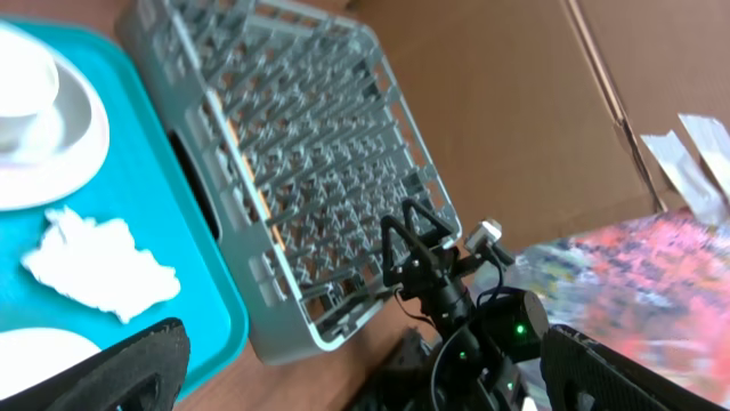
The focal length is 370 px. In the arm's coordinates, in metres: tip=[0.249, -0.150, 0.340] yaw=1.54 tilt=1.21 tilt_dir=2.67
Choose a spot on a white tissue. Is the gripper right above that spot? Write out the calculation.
White tissue: pixel (87, 263)
Where the gripper would land: (29, 401)
Error right in the image: about -0.010 m, ignoring height (the point only appears right of the landing spot because of the viewpoint)
Error up in the image: about 0.105 m
Image right, in the arm's axes = (cos(yaw), sin(yaw)) = (cos(1.54), sin(1.54)) = (0.031, 1.000)
Image up, in the arm's axes = (-sin(yaw), cos(yaw)) = (-1.000, 0.031)
Move = error right * image right + error up * image up = -0.010 * (0.031, 1.000) + 0.105 * (-1.000, 0.031) = (-0.105, -0.007) m
Target = tip + move = (0.249, -0.150) + (-0.105, -0.007) = (0.144, -0.157) m
Length of the move = sqrt((-0.105)^2 + (-0.007)^2) = 0.105 m
Lined up (within 0.02 m)? 0.105 >= 0.02, so no
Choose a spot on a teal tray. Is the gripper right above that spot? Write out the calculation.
Teal tray: pixel (138, 192)
Where the gripper would land: (29, 401)
Error right in the image: about 0.014 m
Error up in the image: about 0.207 m
Image right, in the arm's axes = (cos(yaw), sin(yaw)) = (cos(1.54), sin(1.54)) = (0.031, 1.000)
Image up, in the arm's axes = (-sin(yaw), cos(yaw)) = (-1.000, 0.031)
Move = error right * image right + error up * image up = 0.014 * (0.031, 1.000) + 0.207 * (-1.000, 0.031) = (-0.207, 0.020) m
Target = tip + move = (0.249, -0.150) + (-0.207, 0.020) = (0.042, -0.130) m
Length of the move = sqrt((-0.207)^2 + 0.020^2) = 0.208 m
Lined up (within 0.02 m)? 0.208 >= 0.02, so no
